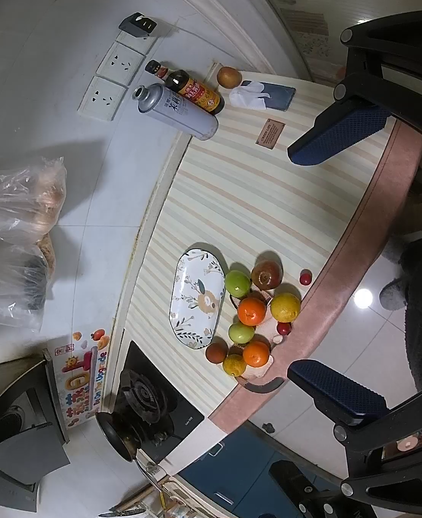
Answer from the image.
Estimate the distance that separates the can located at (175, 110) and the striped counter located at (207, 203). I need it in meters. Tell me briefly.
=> Roughly 0.251 m in a straight line.
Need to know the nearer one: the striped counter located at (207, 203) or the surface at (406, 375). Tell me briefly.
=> The striped counter located at (207, 203), it seems.
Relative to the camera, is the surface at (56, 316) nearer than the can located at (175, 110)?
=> no
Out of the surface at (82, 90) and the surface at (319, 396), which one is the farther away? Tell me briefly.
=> The surface at (82, 90), I'd say.
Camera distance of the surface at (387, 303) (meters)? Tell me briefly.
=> About 0.899 m.
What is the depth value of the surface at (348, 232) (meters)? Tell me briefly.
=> Close to 0.400 m.
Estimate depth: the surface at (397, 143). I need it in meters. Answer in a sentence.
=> The camera is 0.315 m from the surface at (397, 143).
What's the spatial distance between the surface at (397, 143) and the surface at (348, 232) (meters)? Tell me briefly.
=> Just about 0.224 m.
